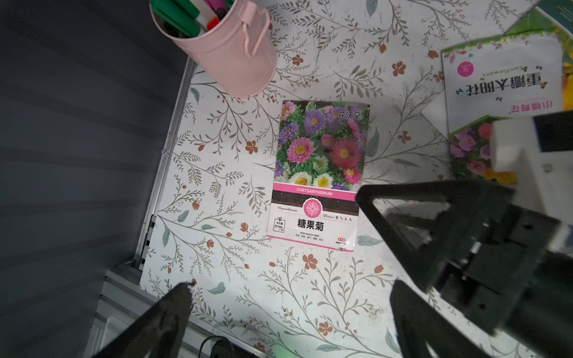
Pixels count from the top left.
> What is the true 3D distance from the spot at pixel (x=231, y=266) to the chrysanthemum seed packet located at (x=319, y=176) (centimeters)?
about 17.1 centimeters
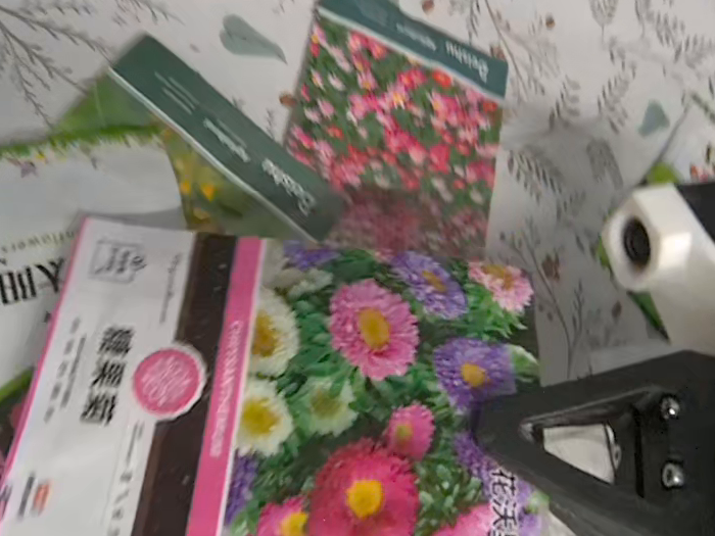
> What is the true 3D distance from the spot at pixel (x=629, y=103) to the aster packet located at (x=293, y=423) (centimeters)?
about 30.5 centimeters
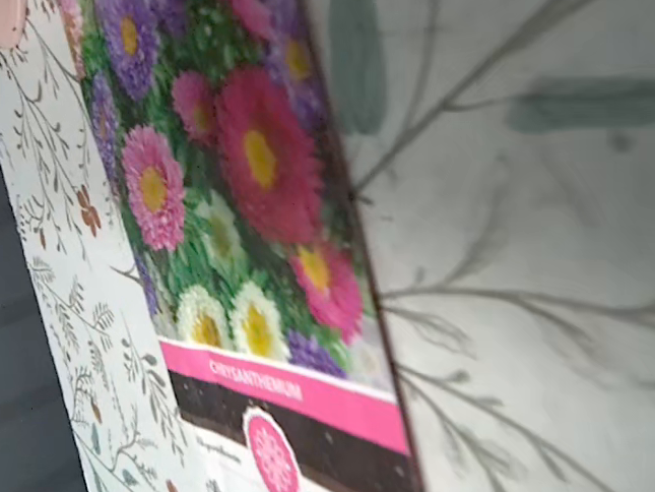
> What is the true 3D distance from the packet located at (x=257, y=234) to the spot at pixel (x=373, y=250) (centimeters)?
about 3.7 centimeters
